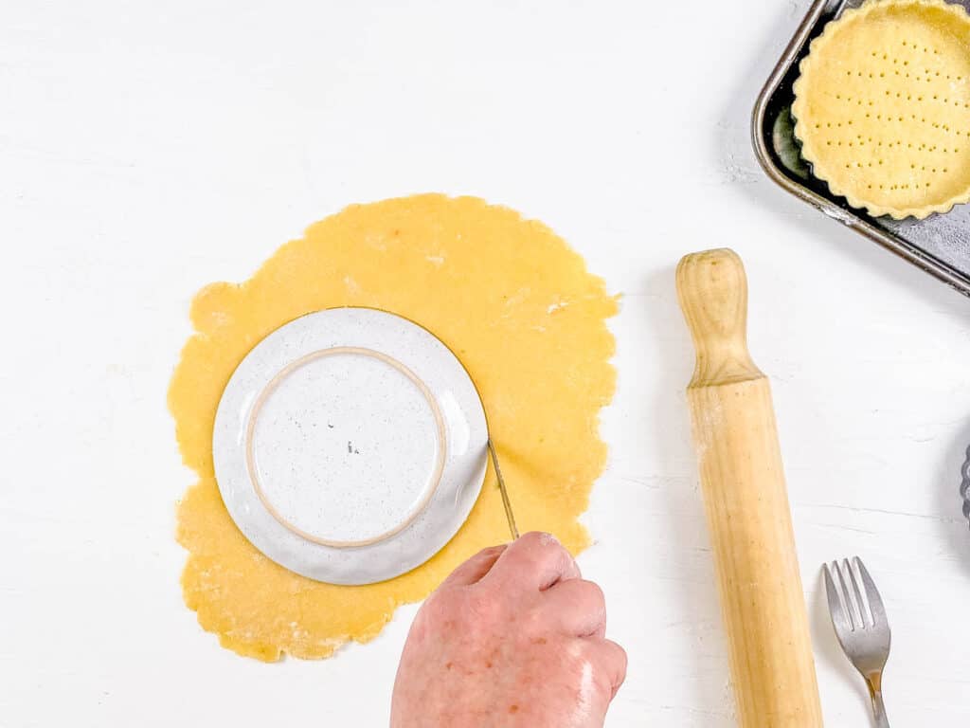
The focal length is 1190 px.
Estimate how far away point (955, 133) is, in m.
0.634
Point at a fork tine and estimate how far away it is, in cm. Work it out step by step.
Location: (835, 604)
Edges: (825, 564), (841, 638)
Apparent size = sqrt((841 - 825)^2 + (638 - 564)^2) = 76 px
Physical size: about 4.0 cm
Depth = focal length * physical size / apparent size = 1190 * 4.0 / 76 = 62.6 cm
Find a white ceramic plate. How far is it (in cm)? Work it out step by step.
Location: (350, 445)
Edges: (282, 564), (416, 325)
Apparent size = sqrt((416 - 282)^2 + (564 - 325)^2) = 274 px
Physical size: about 14.7 cm
Depth = focal length * physical size / apparent size = 1190 * 14.7 / 274 = 63.8 cm
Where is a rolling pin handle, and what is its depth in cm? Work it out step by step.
Location: (717, 316)
Edges: (706, 250), (727, 382)
Apparent size = sqrt((727 - 706)^2 + (382 - 250)^2) = 134 px
Physical size: about 7.0 cm
Depth = focal length * physical size / apparent size = 1190 * 7.0 / 134 = 62.2 cm
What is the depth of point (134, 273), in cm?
66.4
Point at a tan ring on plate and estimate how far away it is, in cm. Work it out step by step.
Location: (321, 356)
Edges: (247, 422), (443, 469)
Apparent size = sqrt((443 - 247)^2 + (469 - 422)^2) = 202 px
Physical size: about 10.8 cm
Depth = focal length * physical size / apparent size = 1190 * 10.8 / 202 = 63.6 cm
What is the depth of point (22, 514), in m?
0.660
